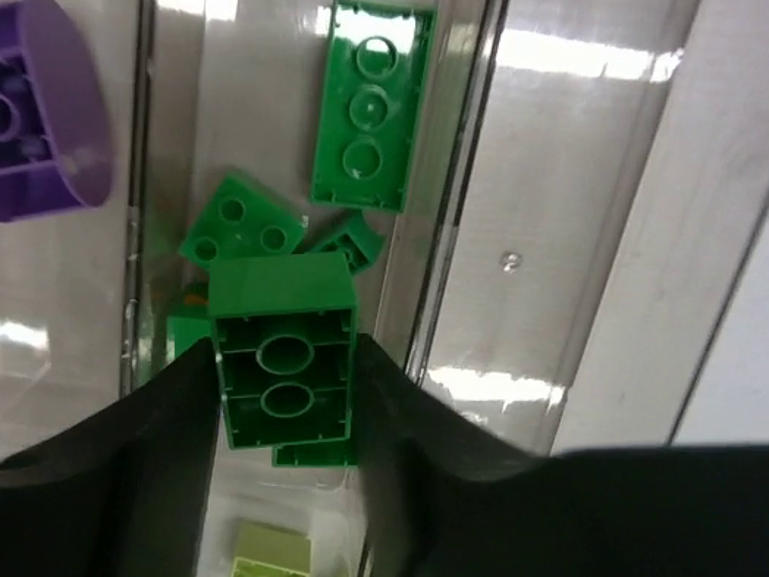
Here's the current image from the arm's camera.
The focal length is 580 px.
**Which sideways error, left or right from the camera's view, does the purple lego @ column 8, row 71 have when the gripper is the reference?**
Left.

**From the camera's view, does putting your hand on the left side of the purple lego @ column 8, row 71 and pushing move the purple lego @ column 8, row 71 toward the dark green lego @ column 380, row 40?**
Yes.

